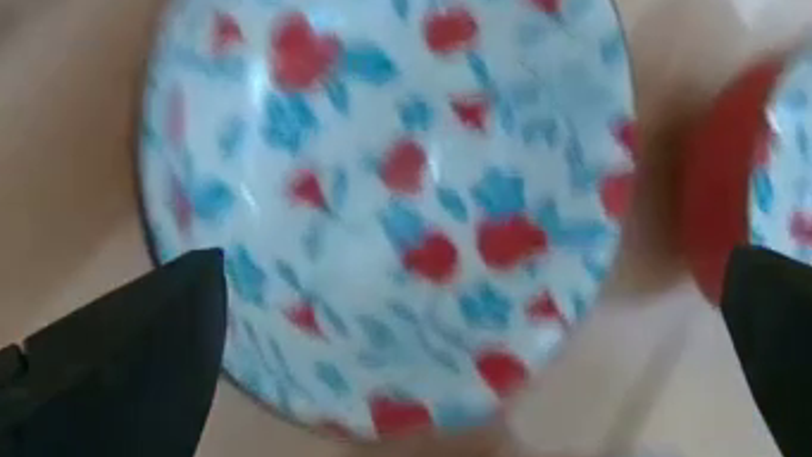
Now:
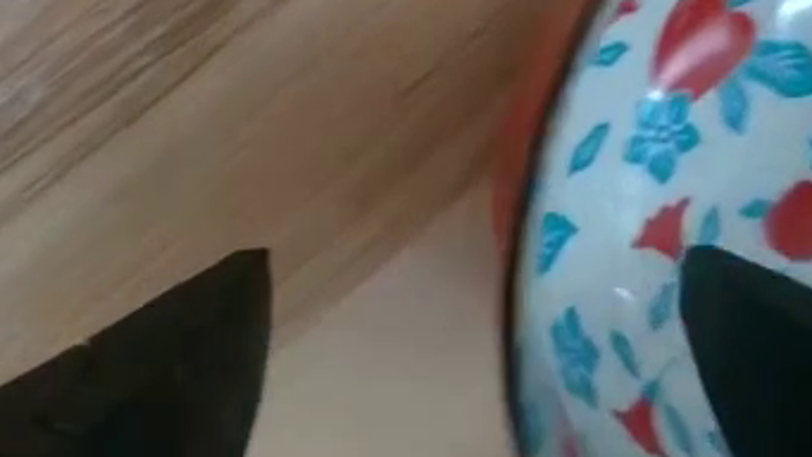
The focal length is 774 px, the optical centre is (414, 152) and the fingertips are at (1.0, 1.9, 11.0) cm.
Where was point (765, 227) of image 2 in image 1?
[379, 174]
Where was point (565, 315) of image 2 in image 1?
[237, 252]
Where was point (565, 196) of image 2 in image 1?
[222, 169]
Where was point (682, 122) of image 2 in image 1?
[300, 108]
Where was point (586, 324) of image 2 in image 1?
[254, 258]
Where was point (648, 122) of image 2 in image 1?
[275, 113]
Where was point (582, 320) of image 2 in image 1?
[250, 254]
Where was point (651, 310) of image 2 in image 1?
[304, 242]
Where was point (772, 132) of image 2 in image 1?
[368, 109]
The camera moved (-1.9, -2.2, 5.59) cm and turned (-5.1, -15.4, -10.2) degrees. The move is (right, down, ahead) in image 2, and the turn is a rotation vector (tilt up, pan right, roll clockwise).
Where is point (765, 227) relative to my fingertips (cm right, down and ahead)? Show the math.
In image 1: (379, 174)
Lens distortion: small
Corrected for the turn = (379, 174) rotated by (5.1, 15.4, 10.2) degrees = (592, 117)
Parallax in x = 592 - 765 = -173 px
Pixels from centre = 592 - 414 = 178 px
Depth = (focal length × move right - pixels from centre × move ahead) / parallax = (774 × (-1.9) - 178 × 5.59) / (-173) = (-1470.6 - 995.02) / (-173) = -2465.62 / (-173) = 14.3 cm
Right of the camera = (x - centre x) × depth / focal length = (765 - 414) × 14.3 / 774 = 6.5 cm
Down from the camera = (y - centre y) × depth / focal length = (227 - 152) × 14.3 / 774 = 1.4 cm
Offset = (right, down, depth) - fingertips = (6.5, 1.4, 14.3) - (1.0, 1.9, 11.0) = (5.5, -0.5, 3.3) cm
Between the fingers? no
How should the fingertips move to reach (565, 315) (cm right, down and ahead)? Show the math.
In image 1: (237, 252)
Lens distortion: small
Corrected for the turn = (237, 252) rotated by (5.1, 15.4, 10.2) degrees = (439, 167)
Parallax in y = 167 - 315 = -148 px
Pixels from centre = 167 - 152 = 15 px
Depth = (focal length × move down - pixels from centre × move ahead) / parallax = (774 × (-2.2) - 15 × 5.59) / (-148) = (-1702.8 - 83.85) / (-148) = -1786.65 / (-148) = 12.1 cm
Right of the camera = (x - centre x) × depth / focal length = (565 - 414) × 12.1 / 774 = 2.4 cm
Down from the camera = (y - centre y) × depth / focal length = (315 - 152) × 12.1 / 774 = 2.5 cm
Offset = (right, down, depth) - fingertips = (2.4, 2.5, 12.1) - (1.0, 1.9, 11.0) = (1.4, 0.6, 1.1) cm
Between the fingers? maybe
